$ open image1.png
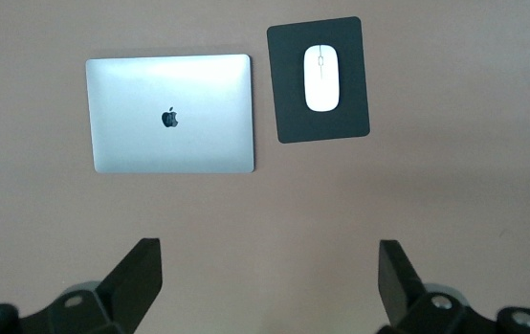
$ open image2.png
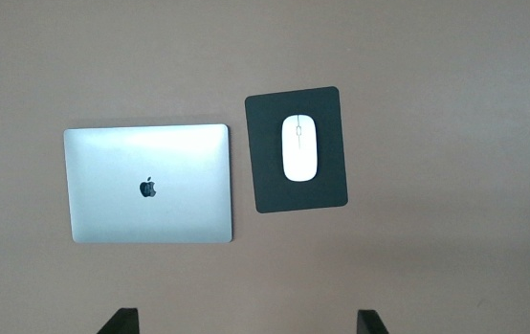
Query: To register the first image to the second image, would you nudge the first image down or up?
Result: down
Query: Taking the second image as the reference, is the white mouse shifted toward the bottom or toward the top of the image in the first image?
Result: toward the top
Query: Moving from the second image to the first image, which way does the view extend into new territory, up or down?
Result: down
